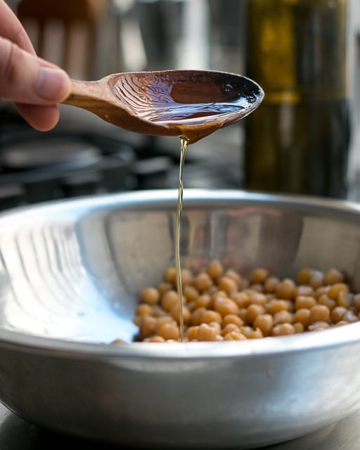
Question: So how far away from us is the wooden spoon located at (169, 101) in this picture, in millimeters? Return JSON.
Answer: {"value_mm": 524}

